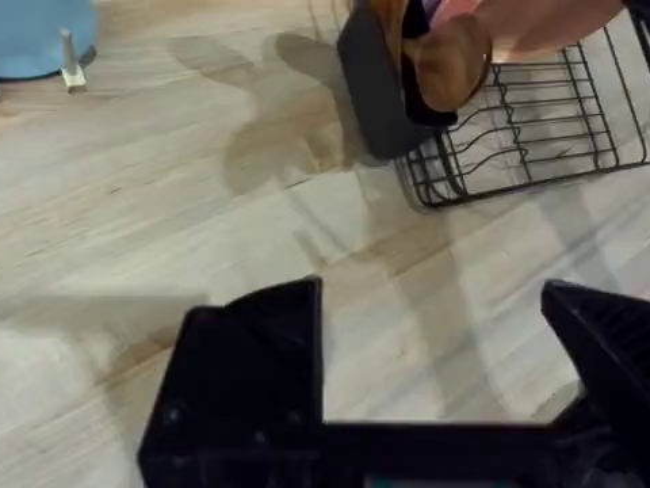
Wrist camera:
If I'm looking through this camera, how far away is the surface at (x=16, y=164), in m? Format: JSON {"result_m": 0.413}
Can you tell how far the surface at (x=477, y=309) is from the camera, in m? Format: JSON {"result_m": 0.580}
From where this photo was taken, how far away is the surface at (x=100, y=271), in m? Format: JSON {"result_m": 0.422}
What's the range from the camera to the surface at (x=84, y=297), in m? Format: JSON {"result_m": 0.412}
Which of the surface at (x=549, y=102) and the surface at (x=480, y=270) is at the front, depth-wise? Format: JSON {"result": "surface at (x=480, y=270)"}
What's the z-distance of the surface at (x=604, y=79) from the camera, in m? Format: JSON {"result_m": 0.772}
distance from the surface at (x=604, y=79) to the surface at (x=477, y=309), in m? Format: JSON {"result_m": 0.462}
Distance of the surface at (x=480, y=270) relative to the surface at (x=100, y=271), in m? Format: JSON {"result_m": 0.416}
